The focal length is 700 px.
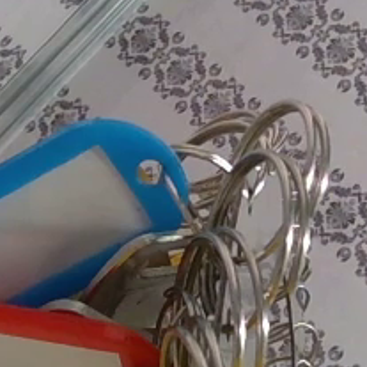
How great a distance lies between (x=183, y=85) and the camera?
783 millimetres

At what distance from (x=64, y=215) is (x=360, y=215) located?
637 mm

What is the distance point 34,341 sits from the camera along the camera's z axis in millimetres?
100

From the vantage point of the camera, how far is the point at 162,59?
2.610ft

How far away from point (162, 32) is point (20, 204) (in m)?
0.714

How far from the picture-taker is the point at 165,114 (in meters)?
0.783

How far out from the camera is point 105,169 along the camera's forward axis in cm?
10.8

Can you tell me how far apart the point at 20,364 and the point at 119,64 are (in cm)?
72.4

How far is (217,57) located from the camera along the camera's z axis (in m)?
0.780

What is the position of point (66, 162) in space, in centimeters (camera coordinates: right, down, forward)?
(-1.8, -0.3, 10.8)

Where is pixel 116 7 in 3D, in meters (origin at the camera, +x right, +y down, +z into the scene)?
(-0.077, -0.202, 0.799)

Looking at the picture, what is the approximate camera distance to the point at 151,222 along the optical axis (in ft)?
0.360

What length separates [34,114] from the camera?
819 mm

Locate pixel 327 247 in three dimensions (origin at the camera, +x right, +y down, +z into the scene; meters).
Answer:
(0.147, 0.065, 0.716)

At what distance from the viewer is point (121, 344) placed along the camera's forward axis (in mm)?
97
